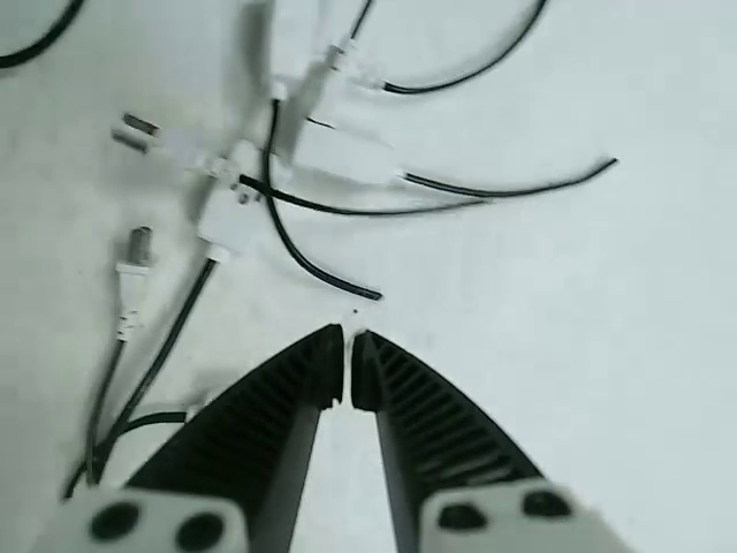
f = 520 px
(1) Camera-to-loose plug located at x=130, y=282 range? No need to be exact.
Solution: Its depth is about 24 cm.
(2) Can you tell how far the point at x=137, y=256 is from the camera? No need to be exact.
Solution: 23 cm from the camera.
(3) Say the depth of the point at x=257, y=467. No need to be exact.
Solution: About 9 cm.
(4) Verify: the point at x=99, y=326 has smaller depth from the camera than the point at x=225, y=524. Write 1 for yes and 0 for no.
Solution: 0
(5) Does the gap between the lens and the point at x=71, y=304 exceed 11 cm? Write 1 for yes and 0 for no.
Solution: 1
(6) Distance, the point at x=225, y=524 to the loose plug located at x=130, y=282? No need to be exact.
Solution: Somewhere around 19 cm.
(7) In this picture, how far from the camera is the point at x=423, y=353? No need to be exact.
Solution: Depth: 28 cm.
